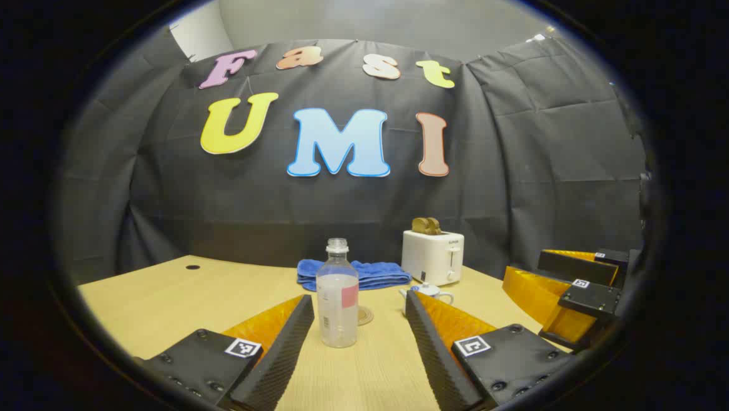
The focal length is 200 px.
Point (286,344) — depth?

2.9 in

What's the range from the camera to point (441,310)?

4.2 in

need distance point (286,344) to point (441,310)

3.8 in

